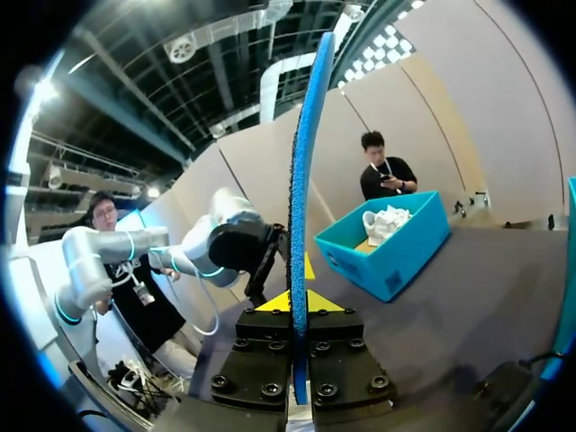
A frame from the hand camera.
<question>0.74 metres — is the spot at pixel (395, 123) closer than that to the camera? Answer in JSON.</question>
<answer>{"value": false}</answer>
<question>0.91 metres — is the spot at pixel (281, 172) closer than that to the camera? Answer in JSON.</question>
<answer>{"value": false}</answer>
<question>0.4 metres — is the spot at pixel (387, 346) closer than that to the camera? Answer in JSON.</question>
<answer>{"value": true}</answer>
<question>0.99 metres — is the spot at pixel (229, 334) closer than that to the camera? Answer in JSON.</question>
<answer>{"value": true}</answer>
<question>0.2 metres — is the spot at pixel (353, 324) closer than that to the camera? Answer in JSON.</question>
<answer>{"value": true}</answer>
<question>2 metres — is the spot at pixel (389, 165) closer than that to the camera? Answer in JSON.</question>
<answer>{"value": true}</answer>
